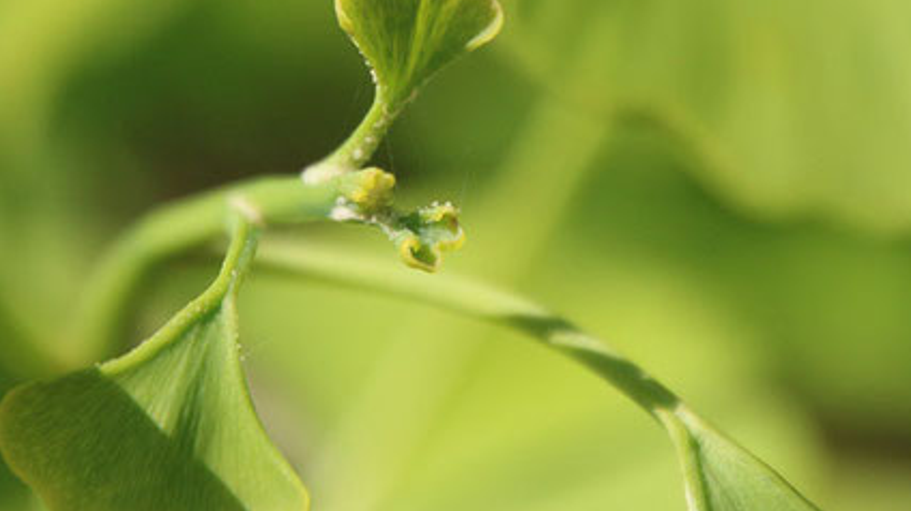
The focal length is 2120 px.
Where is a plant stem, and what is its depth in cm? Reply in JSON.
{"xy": [471, 308], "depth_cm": 11.4}
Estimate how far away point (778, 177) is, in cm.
15.0
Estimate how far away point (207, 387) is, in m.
0.11
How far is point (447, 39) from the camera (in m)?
0.11
